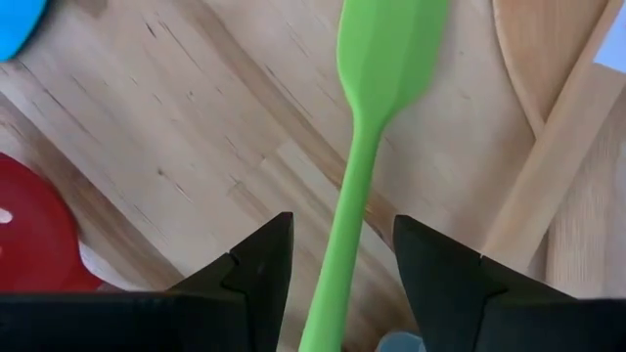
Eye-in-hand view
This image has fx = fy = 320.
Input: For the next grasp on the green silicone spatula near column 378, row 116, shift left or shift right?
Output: Right.
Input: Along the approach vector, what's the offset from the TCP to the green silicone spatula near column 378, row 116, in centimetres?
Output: 2.9 centimetres.
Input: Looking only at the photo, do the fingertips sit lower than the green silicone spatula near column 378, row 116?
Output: Yes.
